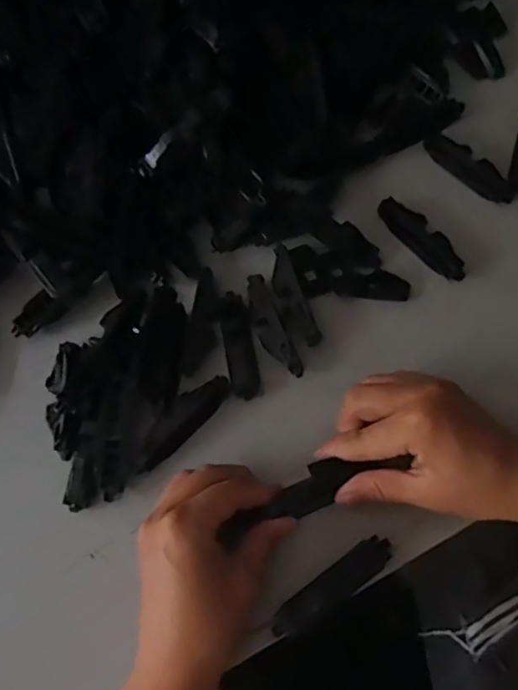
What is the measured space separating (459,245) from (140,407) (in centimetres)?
24.9

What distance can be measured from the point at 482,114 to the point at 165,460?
1.196ft

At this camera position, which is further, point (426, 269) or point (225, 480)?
point (426, 269)

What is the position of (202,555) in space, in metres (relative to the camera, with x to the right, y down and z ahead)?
(-0.029, 0.107, 0.306)

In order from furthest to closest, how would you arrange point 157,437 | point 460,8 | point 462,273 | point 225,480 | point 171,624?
point 460,8, point 462,273, point 157,437, point 225,480, point 171,624

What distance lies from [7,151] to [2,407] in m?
0.178

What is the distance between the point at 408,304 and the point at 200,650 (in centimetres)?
26.1

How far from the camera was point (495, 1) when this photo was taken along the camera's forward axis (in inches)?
21.78

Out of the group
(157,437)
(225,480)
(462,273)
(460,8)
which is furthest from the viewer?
(460,8)

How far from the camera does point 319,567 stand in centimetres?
36.0

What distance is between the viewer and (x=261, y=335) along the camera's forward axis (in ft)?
1.371

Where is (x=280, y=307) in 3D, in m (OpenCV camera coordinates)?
(0.015, -0.026, 0.429)

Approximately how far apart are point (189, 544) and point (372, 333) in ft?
0.646

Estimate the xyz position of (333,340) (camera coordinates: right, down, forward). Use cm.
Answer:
(5.2, -0.3, 42.3)

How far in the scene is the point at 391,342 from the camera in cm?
42.1

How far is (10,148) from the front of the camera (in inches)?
17.00

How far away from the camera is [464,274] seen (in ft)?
1.406

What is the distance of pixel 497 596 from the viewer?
1.469 feet

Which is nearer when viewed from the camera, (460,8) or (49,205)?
(49,205)

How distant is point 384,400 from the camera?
0.349 metres

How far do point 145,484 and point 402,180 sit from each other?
29.2 cm

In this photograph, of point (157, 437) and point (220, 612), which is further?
point (157, 437)

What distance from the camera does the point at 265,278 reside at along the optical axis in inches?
17.12
